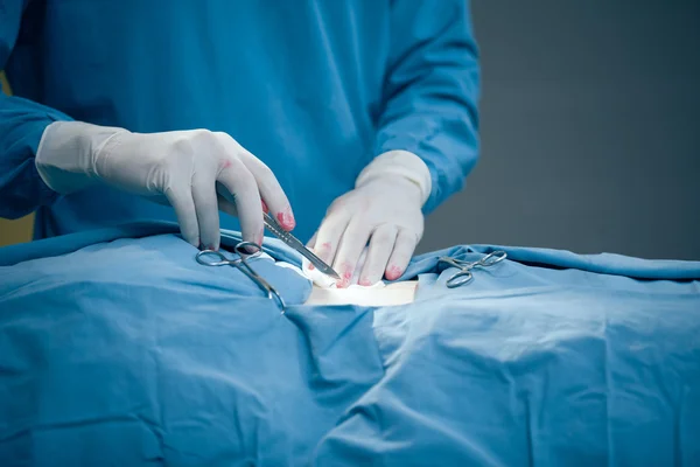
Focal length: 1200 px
depth at the metal forceps seen at (x=242, y=267): 1077 mm.
the white latex glove seen at (x=167, y=175) z-depth: 1163 mm.
the metal forceps seen at (x=242, y=267) / the white latex glove seen at (x=167, y=175) distance: 146 mm.
